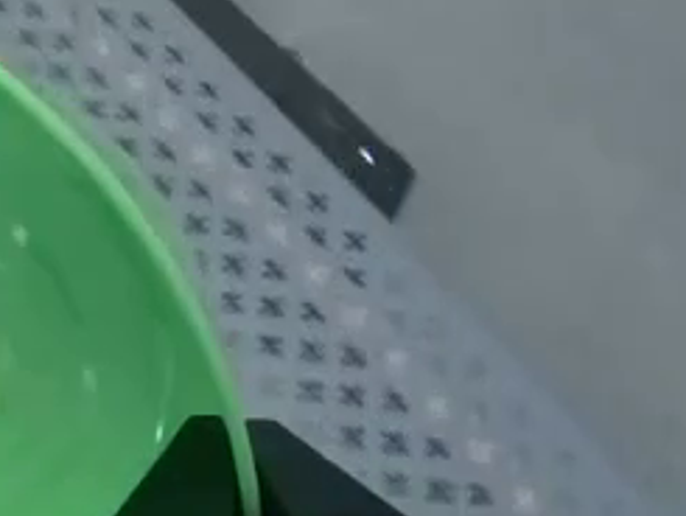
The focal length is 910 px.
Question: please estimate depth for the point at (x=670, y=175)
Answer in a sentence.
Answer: Along the camera's viewing axis, the point at (x=670, y=175) is 1.46m out.

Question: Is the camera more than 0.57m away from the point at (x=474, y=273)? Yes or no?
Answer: Yes

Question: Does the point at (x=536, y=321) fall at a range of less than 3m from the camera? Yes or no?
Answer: Yes

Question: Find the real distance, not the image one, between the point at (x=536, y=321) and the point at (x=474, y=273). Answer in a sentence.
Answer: The point at (x=536, y=321) and the point at (x=474, y=273) sit about 0.10m from each other.

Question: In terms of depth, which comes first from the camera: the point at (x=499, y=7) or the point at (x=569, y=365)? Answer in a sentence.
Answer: Looking at the point at (x=499, y=7) and the point at (x=569, y=365), what sits nearer the lens is the point at (x=569, y=365).

